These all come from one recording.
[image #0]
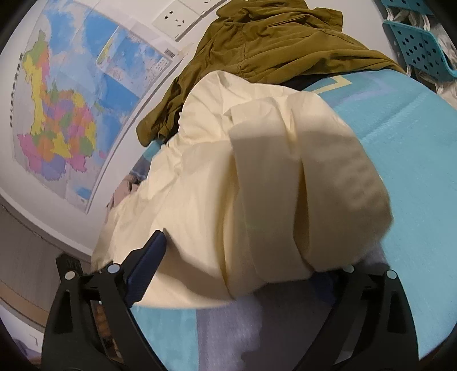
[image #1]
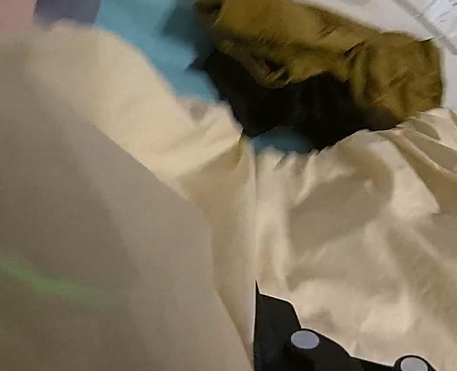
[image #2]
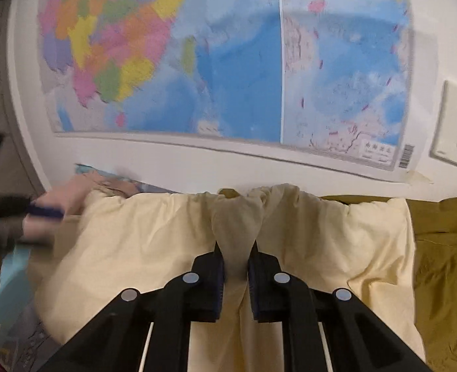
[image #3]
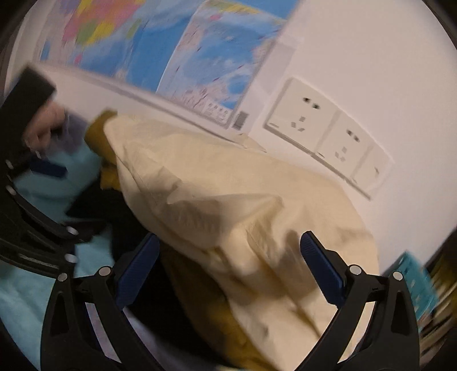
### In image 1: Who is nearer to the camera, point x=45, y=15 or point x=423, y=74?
point x=45, y=15

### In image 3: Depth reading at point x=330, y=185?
around 0.232 metres

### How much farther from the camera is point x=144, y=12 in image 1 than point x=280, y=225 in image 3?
0.232 metres

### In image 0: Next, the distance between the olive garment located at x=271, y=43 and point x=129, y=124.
around 0.442 metres

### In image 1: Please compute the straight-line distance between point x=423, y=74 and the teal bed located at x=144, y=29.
around 0.392 metres

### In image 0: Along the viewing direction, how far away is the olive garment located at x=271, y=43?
around 0.191 metres

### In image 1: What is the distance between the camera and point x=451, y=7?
around 0.444 metres

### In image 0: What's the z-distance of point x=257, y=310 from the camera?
around 0.100 metres

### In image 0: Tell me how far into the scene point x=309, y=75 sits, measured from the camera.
around 0.171 metres

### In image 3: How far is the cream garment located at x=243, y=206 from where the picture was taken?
around 0.118 metres

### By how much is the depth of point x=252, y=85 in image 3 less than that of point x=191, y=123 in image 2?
0.039 metres

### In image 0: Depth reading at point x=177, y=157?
around 0.235 metres

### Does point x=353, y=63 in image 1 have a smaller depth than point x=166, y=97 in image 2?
no

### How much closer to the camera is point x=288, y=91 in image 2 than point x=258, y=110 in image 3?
0.050 metres

